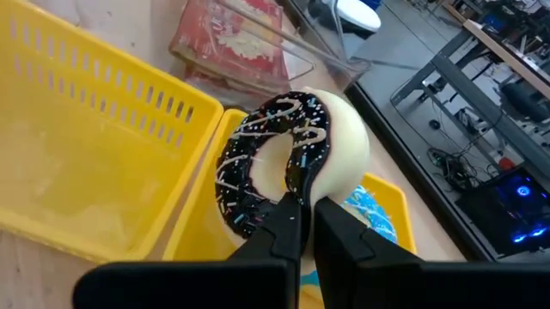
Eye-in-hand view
1. Where in the image do you see a can, and how far from the camera (in inches)?
no can in this image
2. Based on this photo, what's the distance between the spot at (432,135) and the slotted hard-plastic basket near (102,112)? In inches, please.
111.1
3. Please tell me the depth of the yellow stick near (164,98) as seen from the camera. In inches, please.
no yellow stick in view
